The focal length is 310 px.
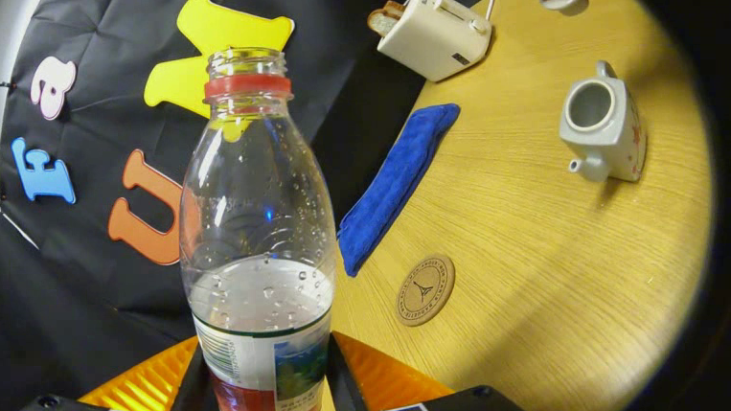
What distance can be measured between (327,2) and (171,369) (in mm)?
756

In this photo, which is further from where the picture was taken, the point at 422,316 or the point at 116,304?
the point at 116,304

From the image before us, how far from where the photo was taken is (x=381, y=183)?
24.64 inches

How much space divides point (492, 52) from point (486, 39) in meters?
0.028

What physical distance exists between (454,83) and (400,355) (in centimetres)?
55.7

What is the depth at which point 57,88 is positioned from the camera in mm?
494

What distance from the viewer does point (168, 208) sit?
62.8 cm

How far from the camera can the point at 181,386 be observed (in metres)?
0.078

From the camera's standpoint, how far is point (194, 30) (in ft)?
1.694

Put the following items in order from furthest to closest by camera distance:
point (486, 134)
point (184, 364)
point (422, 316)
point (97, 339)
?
point (97, 339) → point (486, 134) → point (422, 316) → point (184, 364)

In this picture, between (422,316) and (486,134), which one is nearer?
(422,316)

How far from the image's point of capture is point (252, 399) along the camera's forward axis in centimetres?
9.5

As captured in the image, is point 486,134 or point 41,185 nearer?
point 486,134

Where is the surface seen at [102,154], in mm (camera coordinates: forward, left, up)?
(580, 678, 166)

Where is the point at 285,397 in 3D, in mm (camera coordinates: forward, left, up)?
(99, 26, -89)

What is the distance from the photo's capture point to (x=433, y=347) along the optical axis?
27.6 centimetres

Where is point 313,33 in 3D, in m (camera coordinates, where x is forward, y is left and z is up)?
(0.570, 0.082, 0.429)

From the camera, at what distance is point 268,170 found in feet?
0.299

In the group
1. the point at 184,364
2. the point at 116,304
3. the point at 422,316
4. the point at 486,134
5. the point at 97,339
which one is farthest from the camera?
the point at 116,304

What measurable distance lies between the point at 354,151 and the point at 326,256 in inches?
22.65

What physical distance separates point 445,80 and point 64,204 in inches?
44.14

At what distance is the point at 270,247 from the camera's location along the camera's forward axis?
9.0 centimetres

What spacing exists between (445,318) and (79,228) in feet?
3.186
